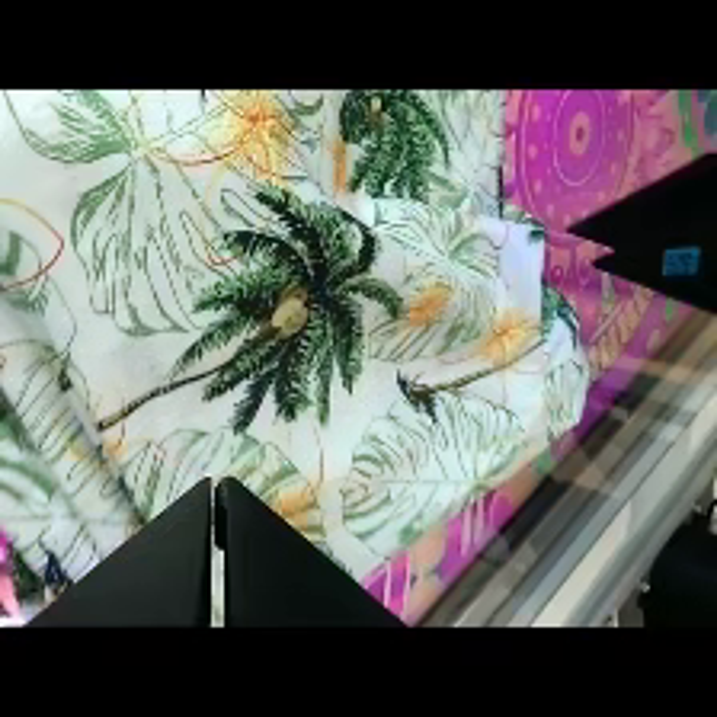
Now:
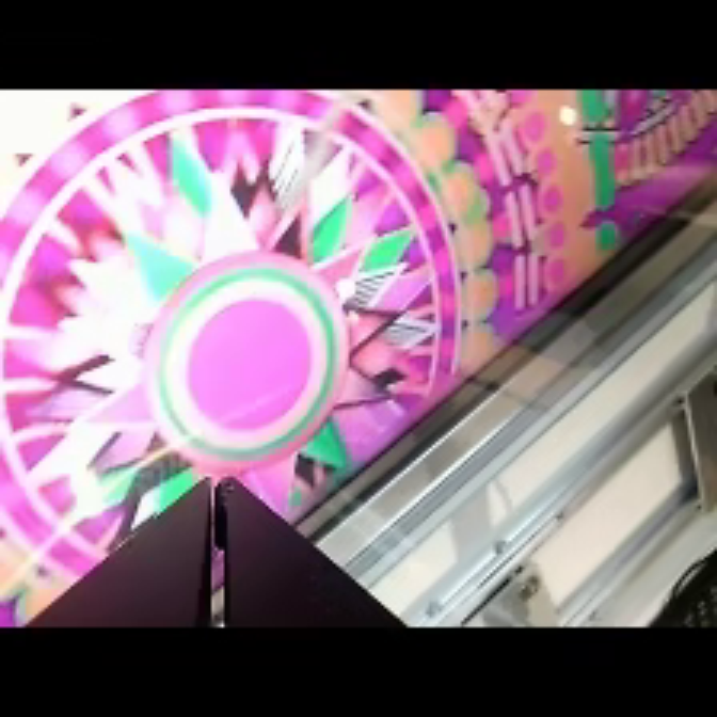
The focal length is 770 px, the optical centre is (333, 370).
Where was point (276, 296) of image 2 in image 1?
hidden
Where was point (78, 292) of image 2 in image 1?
out of view
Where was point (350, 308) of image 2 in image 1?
hidden
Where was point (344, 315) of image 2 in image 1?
hidden
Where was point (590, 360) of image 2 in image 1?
[523, 590]
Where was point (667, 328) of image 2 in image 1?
[594, 546]
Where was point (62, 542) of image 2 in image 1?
out of view
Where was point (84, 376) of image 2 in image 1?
out of view
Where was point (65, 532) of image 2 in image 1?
out of view
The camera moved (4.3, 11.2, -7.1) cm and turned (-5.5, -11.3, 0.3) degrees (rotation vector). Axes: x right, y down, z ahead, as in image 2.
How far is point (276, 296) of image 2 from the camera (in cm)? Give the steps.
In image 1: hidden, so can't triangulate
Estimated depth ≈ 42.4 cm
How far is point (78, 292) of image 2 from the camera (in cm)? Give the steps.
In image 1: out of view, so can't triangulate
Estimated depth ≈ 36.3 cm
